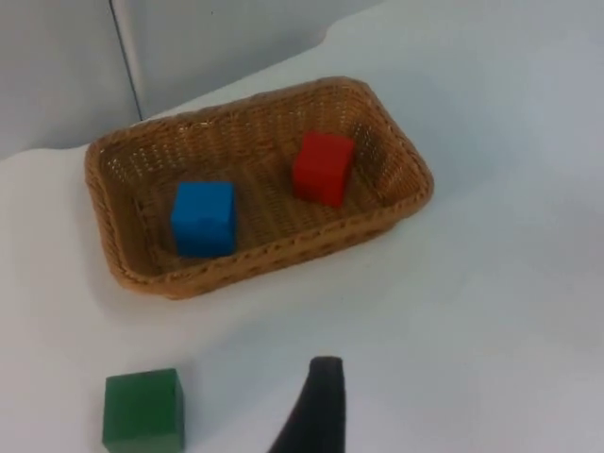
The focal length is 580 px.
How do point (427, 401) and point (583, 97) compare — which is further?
point (583, 97)

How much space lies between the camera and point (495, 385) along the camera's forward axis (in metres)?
0.476

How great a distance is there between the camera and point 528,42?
0.779 m

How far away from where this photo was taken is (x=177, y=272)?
0.461m

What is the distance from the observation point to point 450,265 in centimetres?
55.0

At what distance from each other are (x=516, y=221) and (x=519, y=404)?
0.640ft

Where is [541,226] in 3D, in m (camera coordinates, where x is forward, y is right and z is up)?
(0.582, 0.235, 0.011)

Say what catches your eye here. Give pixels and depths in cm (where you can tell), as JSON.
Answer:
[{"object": "red cube", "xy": [324, 169], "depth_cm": 53.8}, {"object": "green cube", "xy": [143, 410], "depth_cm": 40.7}, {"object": "basket", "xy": [396, 202]}, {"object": "blue cube", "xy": [203, 218], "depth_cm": 49.8}]

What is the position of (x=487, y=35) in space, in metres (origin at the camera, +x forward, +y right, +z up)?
(0.788, 0.245, 0.272)

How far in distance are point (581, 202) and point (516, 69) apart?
22.7cm

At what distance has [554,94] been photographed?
27.99 inches

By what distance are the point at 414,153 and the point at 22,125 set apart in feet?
1.335

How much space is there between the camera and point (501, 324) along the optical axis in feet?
1.678

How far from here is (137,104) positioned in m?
0.683

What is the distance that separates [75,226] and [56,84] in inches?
6.14

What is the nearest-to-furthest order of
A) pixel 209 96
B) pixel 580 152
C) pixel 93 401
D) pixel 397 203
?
pixel 93 401 < pixel 397 203 < pixel 580 152 < pixel 209 96

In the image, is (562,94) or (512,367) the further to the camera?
(562,94)

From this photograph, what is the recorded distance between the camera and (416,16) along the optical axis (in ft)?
2.665
